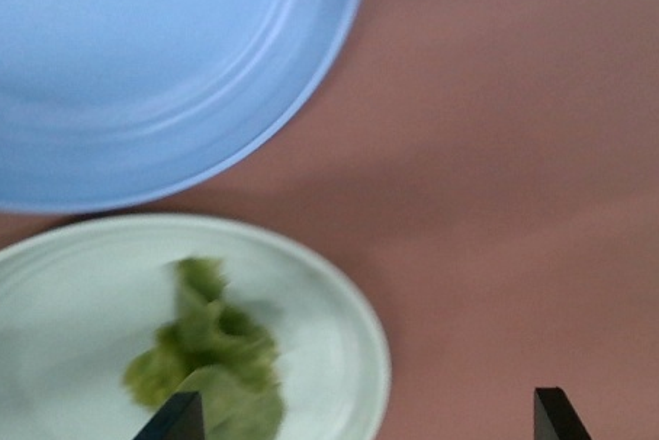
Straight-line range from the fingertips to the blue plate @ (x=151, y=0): 5.9 in.
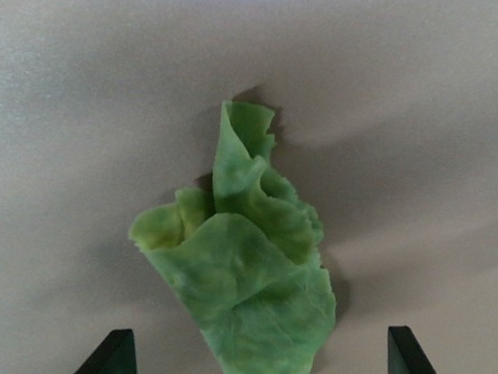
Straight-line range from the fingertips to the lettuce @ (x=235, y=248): 1.6 in.
